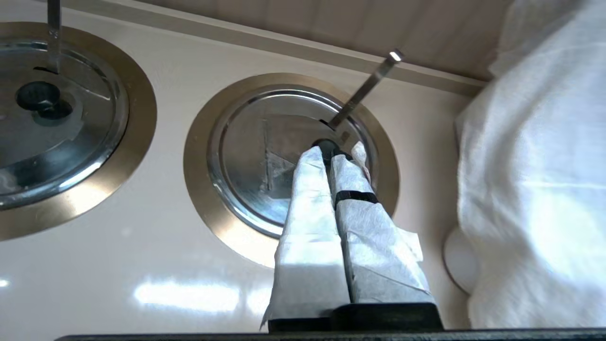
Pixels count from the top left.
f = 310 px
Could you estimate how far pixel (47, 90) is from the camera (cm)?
about 37.9 centimetres
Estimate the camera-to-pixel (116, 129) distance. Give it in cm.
about 38.9 centimetres
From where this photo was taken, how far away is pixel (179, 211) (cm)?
about 36.3 centimetres
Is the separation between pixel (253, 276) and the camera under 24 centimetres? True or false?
false
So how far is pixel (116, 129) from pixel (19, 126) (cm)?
about 9.8 centimetres
